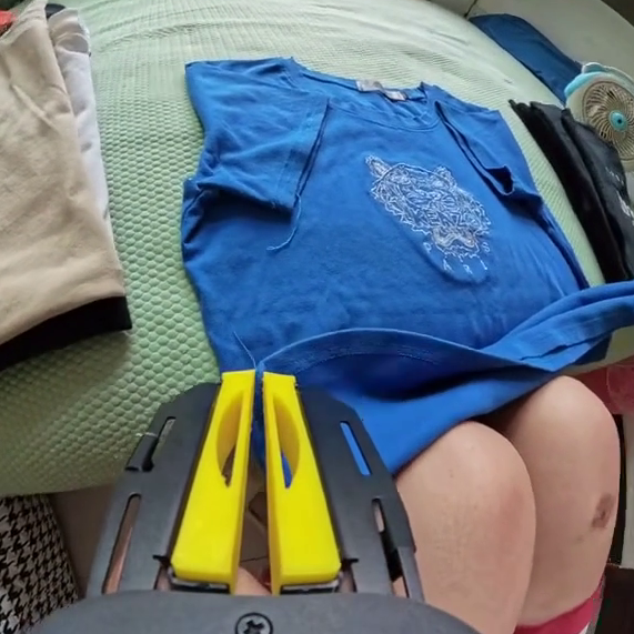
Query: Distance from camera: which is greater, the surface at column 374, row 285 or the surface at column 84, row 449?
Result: The surface at column 374, row 285.
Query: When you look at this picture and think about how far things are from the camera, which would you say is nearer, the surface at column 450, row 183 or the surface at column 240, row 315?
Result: The surface at column 240, row 315.
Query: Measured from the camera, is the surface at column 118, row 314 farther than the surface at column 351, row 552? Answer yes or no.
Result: Yes.
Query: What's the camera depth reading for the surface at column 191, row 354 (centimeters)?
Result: 22.6 cm.
